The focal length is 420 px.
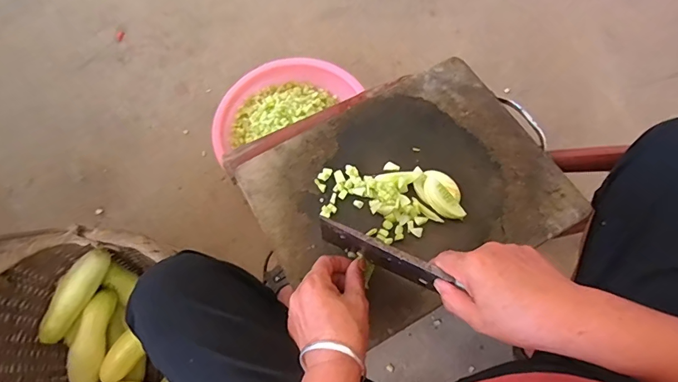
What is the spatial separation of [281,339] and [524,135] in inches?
15.44

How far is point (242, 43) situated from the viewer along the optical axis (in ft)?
3.525

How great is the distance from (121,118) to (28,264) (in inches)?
17.29

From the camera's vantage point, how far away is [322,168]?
1.779 ft

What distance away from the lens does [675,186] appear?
1.476 ft

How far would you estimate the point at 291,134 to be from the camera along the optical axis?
57.7 cm

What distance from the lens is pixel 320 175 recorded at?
538 millimetres

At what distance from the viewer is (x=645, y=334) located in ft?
0.943

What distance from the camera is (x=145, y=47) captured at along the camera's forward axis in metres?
1.094

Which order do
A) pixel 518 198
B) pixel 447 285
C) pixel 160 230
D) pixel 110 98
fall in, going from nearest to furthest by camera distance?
pixel 447 285 → pixel 518 198 → pixel 160 230 → pixel 110 98

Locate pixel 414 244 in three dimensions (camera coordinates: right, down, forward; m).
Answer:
(0.090, 0.063, 0.499)

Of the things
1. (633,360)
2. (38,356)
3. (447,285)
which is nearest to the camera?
(633,360)

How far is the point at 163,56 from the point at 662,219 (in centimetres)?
108.1

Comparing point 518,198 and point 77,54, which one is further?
point 77,54

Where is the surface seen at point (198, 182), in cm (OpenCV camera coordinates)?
(-32.5, -1.9, 98.0)

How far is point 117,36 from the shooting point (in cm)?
110.7

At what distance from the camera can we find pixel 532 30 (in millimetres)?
1074

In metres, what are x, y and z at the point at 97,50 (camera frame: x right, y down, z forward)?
(-0.626, -0.364, 1.096)

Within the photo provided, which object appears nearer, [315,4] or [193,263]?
[193,263]

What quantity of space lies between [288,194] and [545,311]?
1.054 ft

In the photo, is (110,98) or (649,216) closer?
(649,216)

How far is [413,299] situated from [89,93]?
0.971 m

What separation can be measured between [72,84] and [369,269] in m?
0.974
